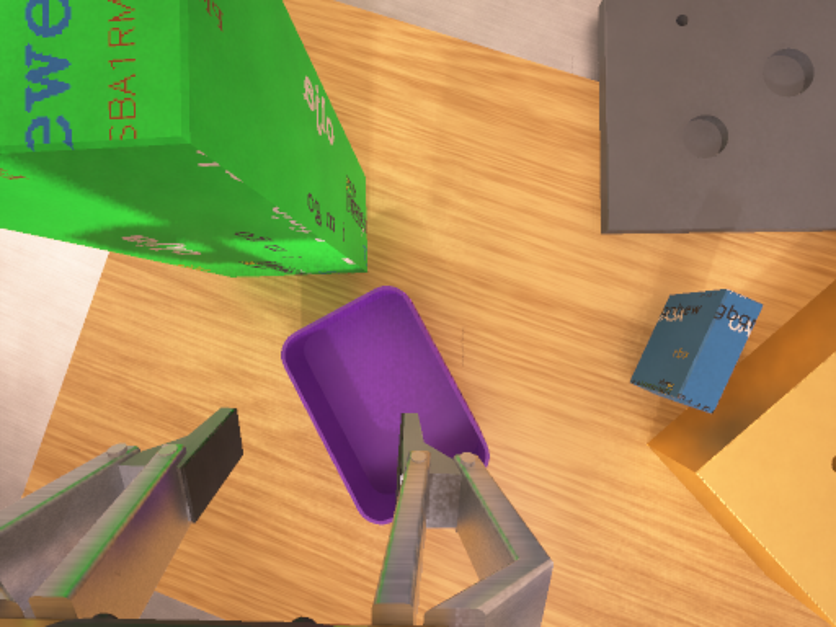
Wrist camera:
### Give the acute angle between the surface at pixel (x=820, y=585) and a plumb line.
roughly 90 deg

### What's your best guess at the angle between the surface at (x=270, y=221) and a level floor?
roughly 90 deg

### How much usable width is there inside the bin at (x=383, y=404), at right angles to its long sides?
roughly 2.8 in

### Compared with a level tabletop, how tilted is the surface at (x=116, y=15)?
roughly 0 deg

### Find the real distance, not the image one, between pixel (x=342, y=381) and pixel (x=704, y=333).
roughly 7.3 in

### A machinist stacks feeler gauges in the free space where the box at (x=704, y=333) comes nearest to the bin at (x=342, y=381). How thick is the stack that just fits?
roughly 3.5 in

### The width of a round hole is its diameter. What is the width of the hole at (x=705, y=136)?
roughly 1.0 in

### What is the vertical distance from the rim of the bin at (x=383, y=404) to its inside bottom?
roughly 1.0 in

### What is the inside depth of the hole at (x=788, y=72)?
roughly 0.2 in

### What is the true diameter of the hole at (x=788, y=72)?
roughly 1.1 in

